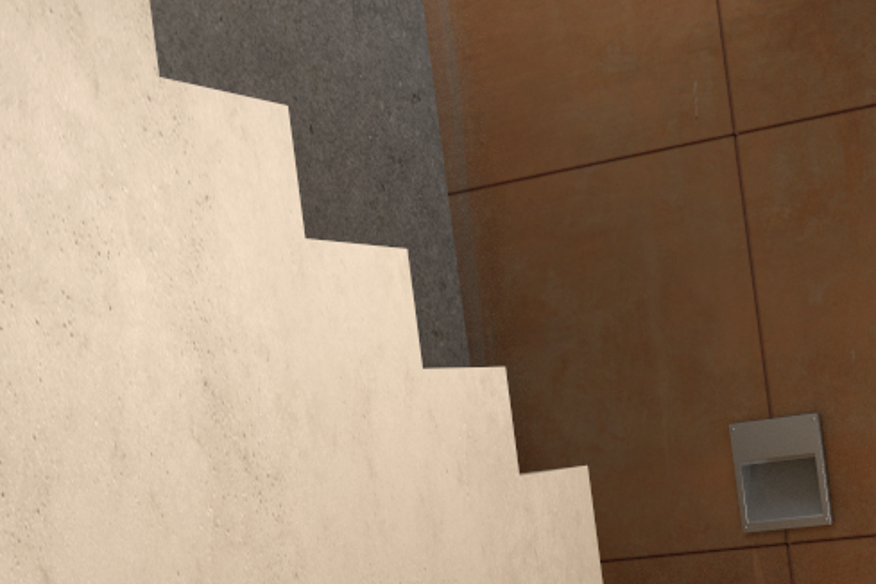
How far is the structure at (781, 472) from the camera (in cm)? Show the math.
Edges: (774, 418), (787, 529)
Real size ≈ 26.5 cm
Apparent size = √((787 − 774)² + (529 − 418)²) = 112 px
Focal length ≈ 1590 px
Depth = focal length × real size ÷ apparent size = 1590 × 26.5 ÷ 112 = 376.2 cm
